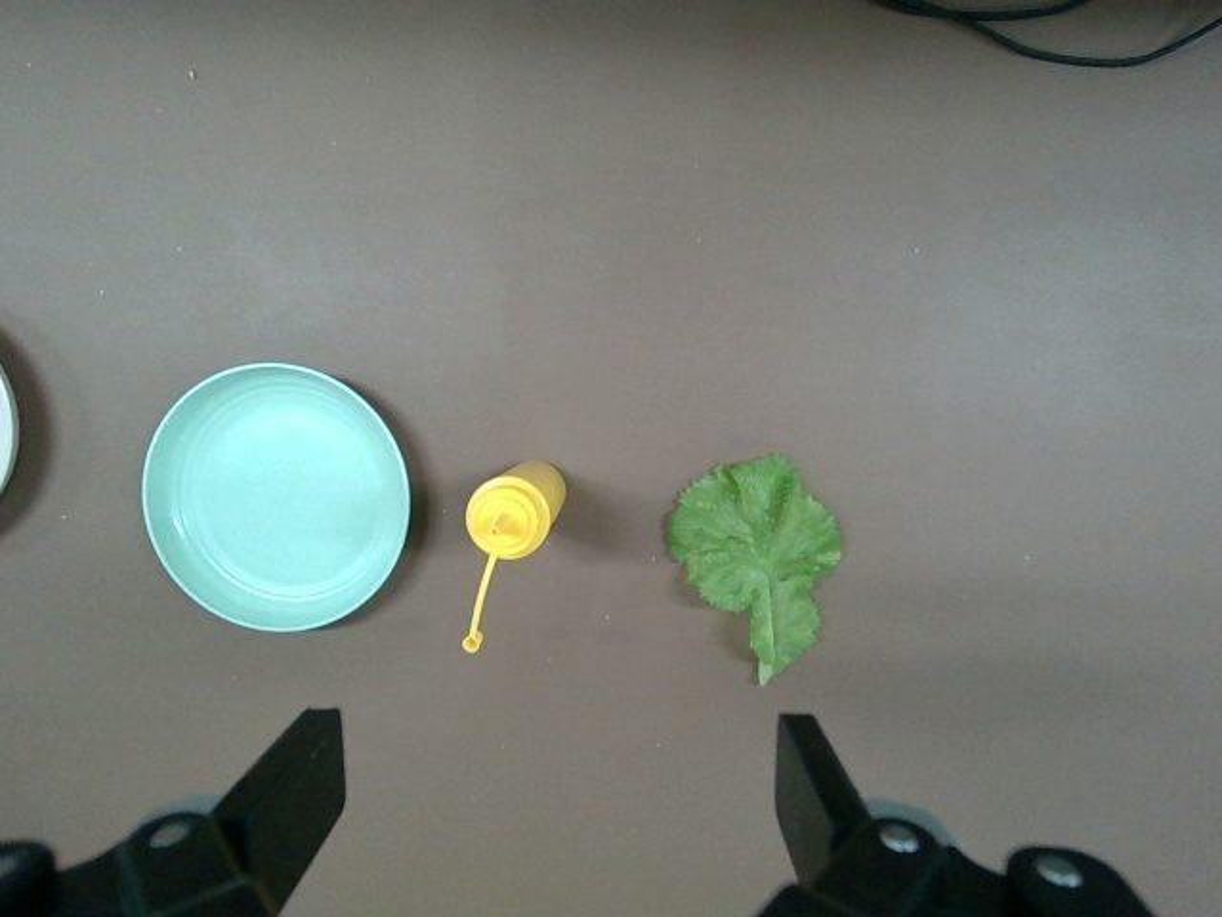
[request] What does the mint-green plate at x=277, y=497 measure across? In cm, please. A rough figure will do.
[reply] About 20 centimeters
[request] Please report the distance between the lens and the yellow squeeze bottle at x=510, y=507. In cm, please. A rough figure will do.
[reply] About 41 centimeters
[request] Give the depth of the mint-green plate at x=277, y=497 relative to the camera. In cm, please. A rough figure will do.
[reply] About 56 centimeters
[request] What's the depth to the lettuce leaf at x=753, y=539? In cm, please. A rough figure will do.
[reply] About 55 centimeters
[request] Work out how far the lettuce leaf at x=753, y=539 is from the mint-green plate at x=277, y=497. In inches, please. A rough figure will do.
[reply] About 14 inches
